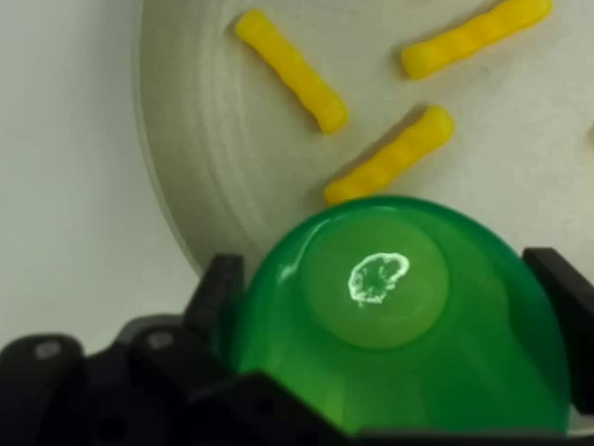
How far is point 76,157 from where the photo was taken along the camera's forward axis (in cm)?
25.7

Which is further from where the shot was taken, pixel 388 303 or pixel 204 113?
pixel 204 113

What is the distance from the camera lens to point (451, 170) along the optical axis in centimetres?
25.2

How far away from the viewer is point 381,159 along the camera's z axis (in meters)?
0.243

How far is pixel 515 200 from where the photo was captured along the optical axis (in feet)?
0.832

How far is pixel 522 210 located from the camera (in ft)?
0.834

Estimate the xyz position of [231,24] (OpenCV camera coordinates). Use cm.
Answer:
(-2.4, -7.2, 23.9)

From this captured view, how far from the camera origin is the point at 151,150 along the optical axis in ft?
0.734

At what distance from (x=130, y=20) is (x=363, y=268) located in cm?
15.4

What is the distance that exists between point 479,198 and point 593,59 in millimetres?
63

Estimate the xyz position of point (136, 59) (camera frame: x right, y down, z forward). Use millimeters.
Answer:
(-54, -55, 219)

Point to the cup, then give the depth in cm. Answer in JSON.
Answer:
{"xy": [437, 374], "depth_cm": 14.1}

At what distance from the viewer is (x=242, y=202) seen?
0.248m

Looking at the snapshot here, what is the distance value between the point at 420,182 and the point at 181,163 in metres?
0.089

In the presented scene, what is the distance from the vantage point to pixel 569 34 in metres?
0.244

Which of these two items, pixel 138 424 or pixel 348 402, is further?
pixel 348 402

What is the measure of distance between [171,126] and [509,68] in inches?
4.86

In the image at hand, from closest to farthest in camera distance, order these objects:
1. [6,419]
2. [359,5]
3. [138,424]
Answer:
[6,419] < [138,424] < [359,5]
